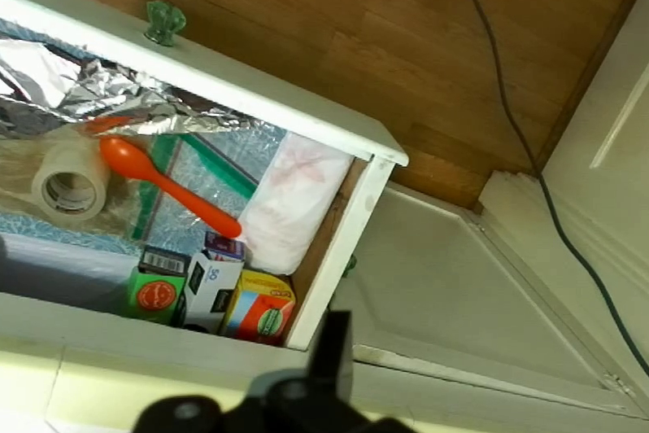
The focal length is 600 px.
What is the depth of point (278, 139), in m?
0.60
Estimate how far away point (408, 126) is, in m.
1.37
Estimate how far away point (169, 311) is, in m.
0.60
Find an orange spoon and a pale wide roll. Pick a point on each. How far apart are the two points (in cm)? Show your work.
Orange spoon: at (131, 164), depth ≈ 56.7 cm
Pale wide roll: at (70, 181), depth ≈ 54.3 cm
Offset across the image ≈ 4.9 cm
Depth offset = 56.7 − 54.3 = 2.4 cm
Straight-line distance = √(offset across the image² + depth offset²) = √(4.9² + 2.4²) = 5.5 cm
